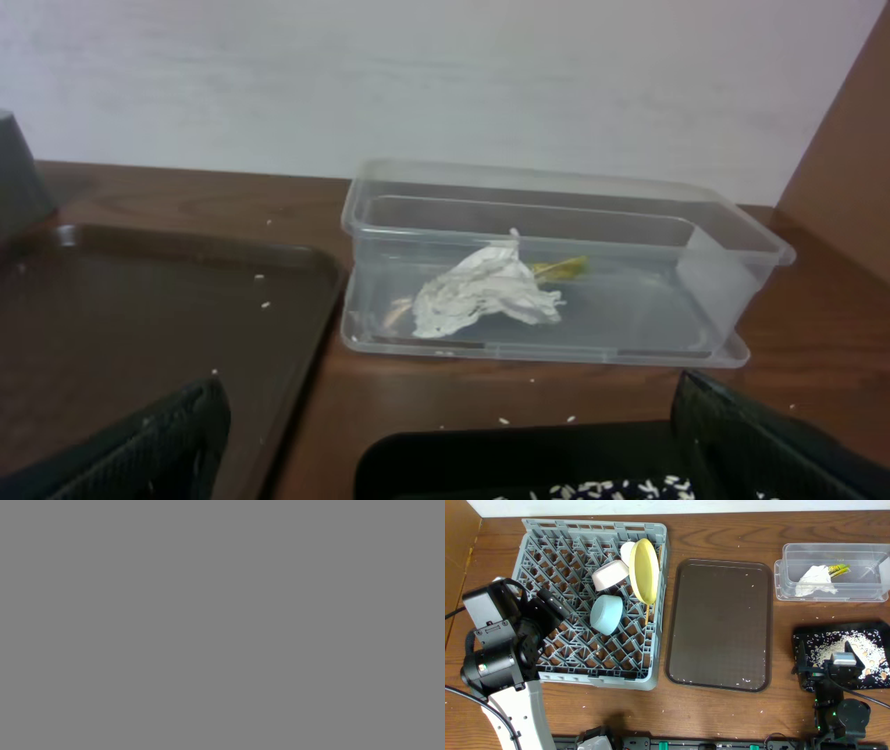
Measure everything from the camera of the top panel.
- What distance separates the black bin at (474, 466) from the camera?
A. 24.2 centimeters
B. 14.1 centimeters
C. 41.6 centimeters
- A. 24.2 centimeters
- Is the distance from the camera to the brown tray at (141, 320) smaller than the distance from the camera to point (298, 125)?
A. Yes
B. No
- A. Yes
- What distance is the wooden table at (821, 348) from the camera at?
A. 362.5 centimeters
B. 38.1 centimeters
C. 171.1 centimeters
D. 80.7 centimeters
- B. 38.1 centimeters
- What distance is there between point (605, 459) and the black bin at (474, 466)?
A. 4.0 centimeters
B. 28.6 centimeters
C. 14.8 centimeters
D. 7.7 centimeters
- D. 7.7 centimeters
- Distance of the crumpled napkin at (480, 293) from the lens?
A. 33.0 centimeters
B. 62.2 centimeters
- A. 33.0 centimeters
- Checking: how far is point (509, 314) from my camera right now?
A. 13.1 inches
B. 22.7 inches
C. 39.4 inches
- A. 13.1 inches
